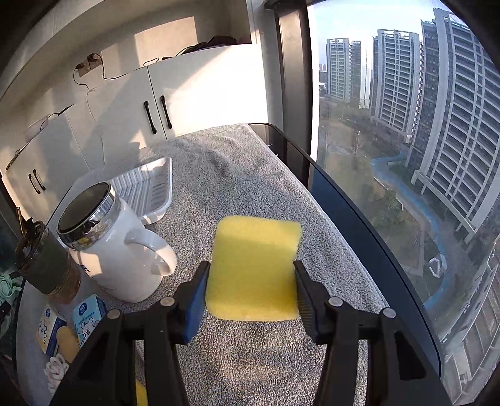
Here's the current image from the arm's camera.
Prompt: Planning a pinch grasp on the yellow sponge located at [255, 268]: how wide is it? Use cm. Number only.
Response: 4.9

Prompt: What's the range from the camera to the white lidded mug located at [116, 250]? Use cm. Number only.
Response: 13.7

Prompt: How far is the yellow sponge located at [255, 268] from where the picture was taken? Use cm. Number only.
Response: 10.6

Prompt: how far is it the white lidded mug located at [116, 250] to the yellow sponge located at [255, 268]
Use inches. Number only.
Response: 4.9

